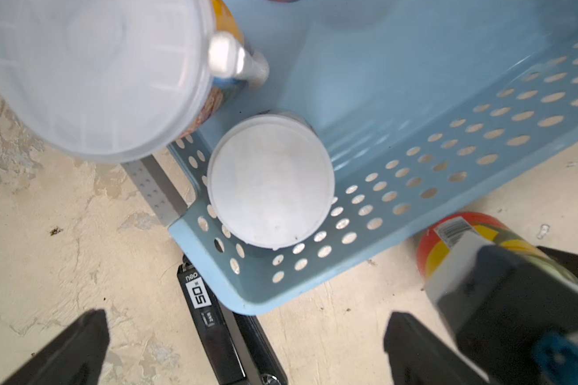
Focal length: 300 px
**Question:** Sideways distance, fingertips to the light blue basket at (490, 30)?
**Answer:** 15.5cm to the right.

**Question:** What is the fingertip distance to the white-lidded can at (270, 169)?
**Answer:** 7.0cm.

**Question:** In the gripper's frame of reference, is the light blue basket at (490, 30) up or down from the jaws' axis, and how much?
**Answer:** 7.2cm up.

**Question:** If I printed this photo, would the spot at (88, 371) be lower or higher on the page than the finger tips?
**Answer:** Lower.

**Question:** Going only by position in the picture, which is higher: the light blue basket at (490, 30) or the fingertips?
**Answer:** The light blue basket at (490, 30).

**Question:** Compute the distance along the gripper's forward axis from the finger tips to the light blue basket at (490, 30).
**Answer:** 14.2cm.

